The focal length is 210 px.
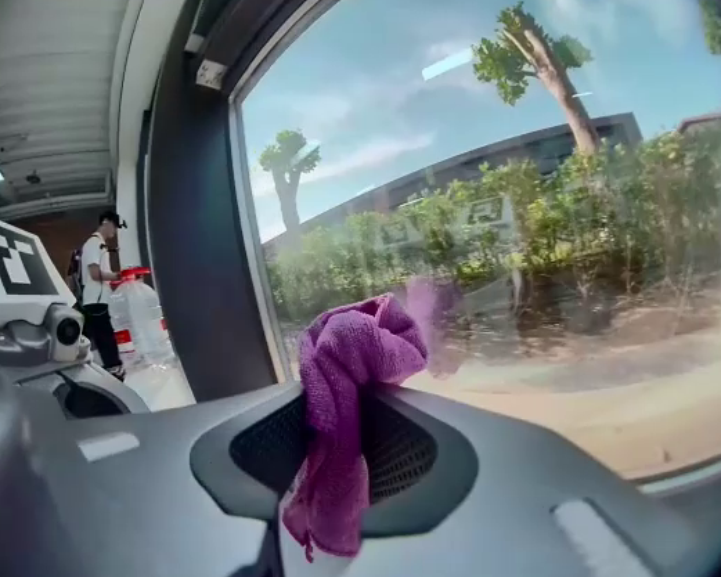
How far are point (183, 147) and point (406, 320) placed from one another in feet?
1.123

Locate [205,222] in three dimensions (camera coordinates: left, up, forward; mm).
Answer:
(207, 88, 228)

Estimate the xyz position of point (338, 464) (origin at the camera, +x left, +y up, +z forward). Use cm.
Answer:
(1.0, -8.9, 8.7)

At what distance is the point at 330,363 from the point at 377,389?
24 millimetres

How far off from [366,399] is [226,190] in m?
0.311

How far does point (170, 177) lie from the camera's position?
18.5cm

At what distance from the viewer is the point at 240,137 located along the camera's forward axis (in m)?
0.243

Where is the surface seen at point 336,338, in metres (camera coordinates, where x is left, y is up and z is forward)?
(0.011, -0.023, 0.093)

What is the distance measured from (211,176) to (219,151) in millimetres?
42

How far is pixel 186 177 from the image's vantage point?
0.200 meters

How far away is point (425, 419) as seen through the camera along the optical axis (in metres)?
0.065

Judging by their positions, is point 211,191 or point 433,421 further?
point 211,191

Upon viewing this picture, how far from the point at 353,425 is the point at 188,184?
0.322 meters

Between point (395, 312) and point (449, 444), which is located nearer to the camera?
point (449, 444)

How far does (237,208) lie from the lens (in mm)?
258

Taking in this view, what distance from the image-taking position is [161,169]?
173mm

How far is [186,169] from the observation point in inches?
7.77

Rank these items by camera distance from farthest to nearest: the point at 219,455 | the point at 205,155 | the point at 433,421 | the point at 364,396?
the point at 205,155, the point at 364,396, the point at 433,421, the point at 219,455

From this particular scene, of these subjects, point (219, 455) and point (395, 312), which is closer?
point (219, 455)

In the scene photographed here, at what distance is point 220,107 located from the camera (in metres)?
0.213

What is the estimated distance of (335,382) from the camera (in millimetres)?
89

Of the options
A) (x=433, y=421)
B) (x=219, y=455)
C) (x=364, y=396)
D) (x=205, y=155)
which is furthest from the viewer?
(x=205, y=155)

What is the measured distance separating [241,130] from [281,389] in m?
0.365
